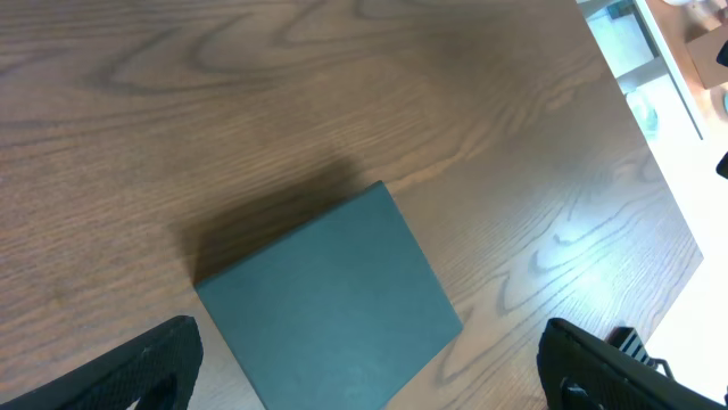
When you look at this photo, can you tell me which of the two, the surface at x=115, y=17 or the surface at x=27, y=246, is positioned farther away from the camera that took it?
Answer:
surface at x=115, y=17
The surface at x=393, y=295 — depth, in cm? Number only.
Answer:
36.6
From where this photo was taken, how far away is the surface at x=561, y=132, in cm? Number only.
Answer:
67.0
